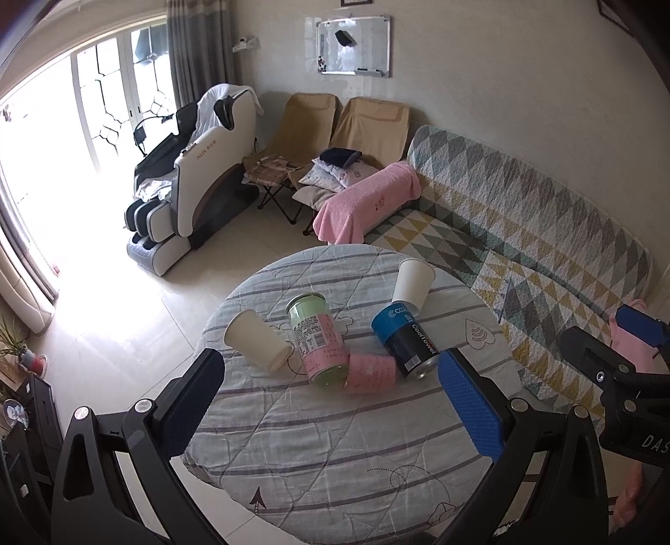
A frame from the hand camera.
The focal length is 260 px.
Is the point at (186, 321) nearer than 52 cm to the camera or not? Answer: No
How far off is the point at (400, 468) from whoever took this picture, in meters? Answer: 0.263 m from the camera.
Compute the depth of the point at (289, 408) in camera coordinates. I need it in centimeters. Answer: It's roughly 33.1 cm from the lens.
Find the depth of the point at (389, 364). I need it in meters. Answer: That's 0.327 m.
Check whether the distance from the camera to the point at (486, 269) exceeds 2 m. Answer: No
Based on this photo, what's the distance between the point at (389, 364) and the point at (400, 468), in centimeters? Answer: I get 15.2 cm.
